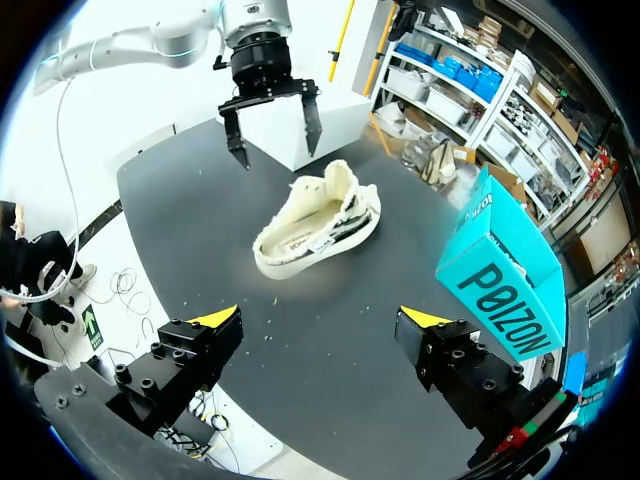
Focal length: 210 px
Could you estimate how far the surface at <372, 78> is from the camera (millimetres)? 1582 millimetres
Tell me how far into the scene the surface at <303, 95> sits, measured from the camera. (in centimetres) 22.9 centimetres
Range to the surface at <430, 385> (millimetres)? 64 millimetres
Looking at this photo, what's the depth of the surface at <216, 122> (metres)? 0.544 metres
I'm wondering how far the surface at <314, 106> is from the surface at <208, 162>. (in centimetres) 32.9 centimetres
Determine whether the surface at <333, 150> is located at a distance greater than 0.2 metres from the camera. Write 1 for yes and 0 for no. 1
